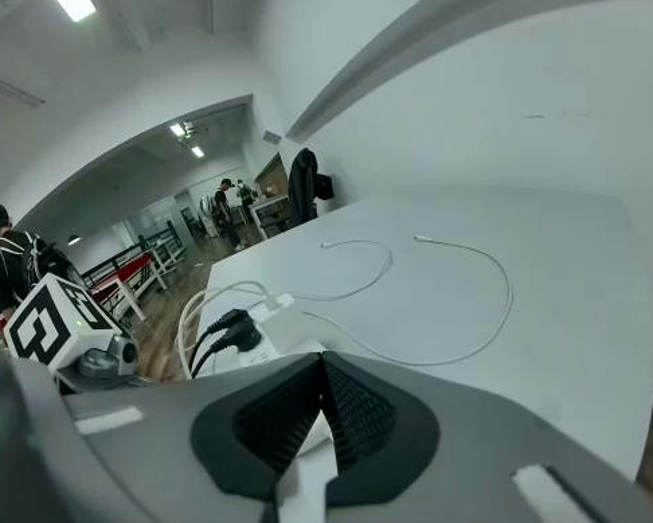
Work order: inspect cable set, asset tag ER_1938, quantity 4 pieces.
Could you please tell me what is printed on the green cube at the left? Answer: The cube at the left is actually white, and it has black square-patterned markers printed on it.
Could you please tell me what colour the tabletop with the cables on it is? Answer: The tabletop is white.
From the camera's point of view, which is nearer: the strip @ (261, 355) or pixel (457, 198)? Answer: The strip @ (261, 355).
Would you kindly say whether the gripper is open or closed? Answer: The gripper appears to be closed, with the tips of its two jaws meeting.
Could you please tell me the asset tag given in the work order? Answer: The asset tag given in the work order is ER_1938.
